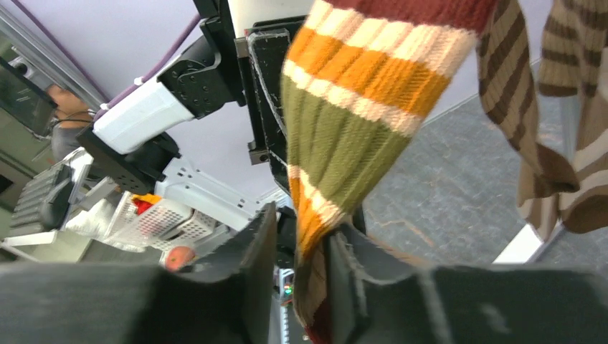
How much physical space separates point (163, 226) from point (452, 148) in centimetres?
74.9

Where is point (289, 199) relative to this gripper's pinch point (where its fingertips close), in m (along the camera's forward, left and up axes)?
(0.652, 0.032, -0.052)

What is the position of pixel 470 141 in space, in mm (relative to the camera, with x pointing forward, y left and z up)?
(598, -326, 61)

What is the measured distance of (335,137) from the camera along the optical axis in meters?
0.100

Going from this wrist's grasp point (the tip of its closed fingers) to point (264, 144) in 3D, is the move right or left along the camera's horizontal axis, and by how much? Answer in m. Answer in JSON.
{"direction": "left", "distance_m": 0.026}

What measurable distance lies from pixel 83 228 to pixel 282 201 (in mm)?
1011

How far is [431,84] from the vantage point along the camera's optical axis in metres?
0.083

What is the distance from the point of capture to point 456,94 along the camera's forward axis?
0.712m

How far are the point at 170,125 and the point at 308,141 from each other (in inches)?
11.84

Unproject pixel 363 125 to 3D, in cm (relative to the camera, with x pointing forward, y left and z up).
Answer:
(9.3, -1.8, 1.4)

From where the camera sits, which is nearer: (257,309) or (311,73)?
(257,309)

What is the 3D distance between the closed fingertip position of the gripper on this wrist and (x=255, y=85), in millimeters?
84

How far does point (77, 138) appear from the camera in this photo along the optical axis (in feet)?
1.330

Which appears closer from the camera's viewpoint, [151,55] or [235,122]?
[151,55]

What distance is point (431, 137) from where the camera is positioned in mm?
667

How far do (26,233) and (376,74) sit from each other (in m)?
0.771

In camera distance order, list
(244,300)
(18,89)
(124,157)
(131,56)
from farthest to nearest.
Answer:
(131,56), (18,89), (124,157), (244,300)

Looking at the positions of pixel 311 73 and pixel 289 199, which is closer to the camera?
pixel 311 73

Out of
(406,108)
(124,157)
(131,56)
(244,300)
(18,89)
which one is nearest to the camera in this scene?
(244,300)

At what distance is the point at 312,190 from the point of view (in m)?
0.111

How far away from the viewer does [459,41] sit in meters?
0.080

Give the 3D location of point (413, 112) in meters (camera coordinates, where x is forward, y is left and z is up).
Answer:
(0.087, -0.031, 0.017)

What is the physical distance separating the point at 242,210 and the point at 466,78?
60.4cm

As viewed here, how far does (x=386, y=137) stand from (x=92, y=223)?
1560mm

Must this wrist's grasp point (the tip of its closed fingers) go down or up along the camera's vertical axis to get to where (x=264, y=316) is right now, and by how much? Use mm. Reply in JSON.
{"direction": "down", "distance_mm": 27}

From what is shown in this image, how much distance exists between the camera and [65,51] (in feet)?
2.082

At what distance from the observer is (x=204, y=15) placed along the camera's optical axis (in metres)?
0.255
